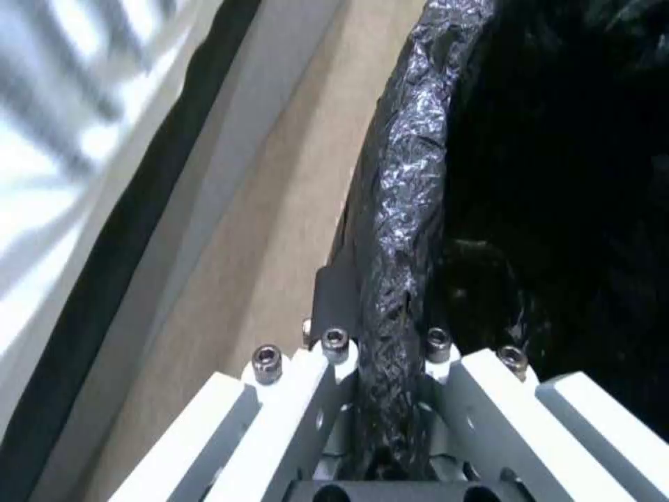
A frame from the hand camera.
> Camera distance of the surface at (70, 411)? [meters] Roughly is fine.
0.30 meters, roughly.
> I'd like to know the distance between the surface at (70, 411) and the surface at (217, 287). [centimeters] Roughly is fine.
I'd say 27 centimeters.
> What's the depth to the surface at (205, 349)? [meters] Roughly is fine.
Roughly 0.52 meters.
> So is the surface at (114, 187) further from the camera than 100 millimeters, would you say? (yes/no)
Yes.
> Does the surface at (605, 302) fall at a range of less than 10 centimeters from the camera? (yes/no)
No.
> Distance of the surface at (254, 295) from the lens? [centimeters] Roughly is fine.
About 55 centimeters from the camera.
